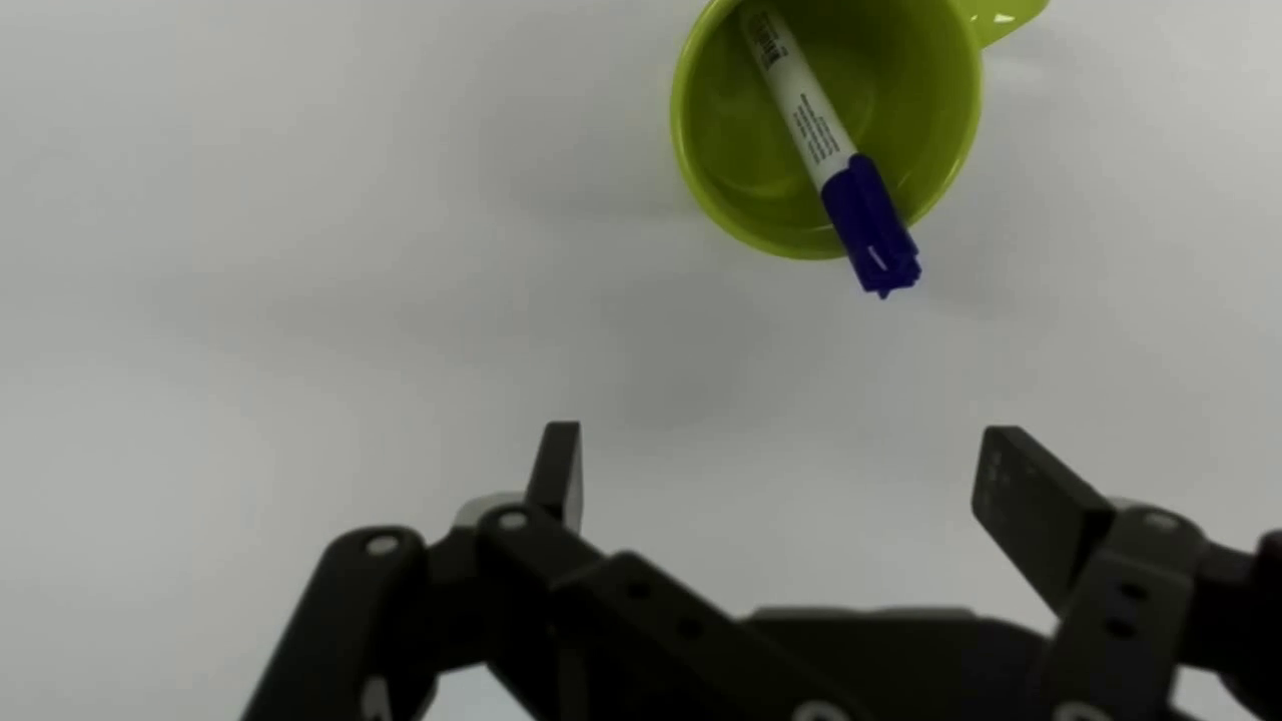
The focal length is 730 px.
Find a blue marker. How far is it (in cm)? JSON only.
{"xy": [869, 228], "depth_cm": 21.2}
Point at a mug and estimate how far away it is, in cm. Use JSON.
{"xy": [892, 48], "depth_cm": 25.1}
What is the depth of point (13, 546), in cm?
38.0
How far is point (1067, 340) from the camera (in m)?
0.323
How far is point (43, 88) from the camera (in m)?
0.295
